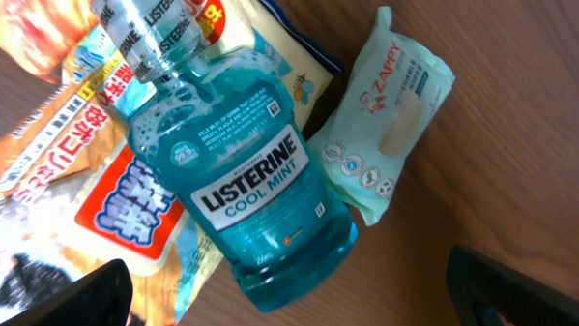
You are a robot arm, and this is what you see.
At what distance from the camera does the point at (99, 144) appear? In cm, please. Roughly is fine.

12 centimeters

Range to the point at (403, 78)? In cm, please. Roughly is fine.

18 centimeters

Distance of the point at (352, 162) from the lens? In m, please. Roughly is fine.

0.18 meters

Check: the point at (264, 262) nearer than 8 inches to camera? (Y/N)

Y

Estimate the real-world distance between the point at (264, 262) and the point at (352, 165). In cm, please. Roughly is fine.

8 centimeters

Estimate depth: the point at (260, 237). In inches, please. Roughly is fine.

6 inches

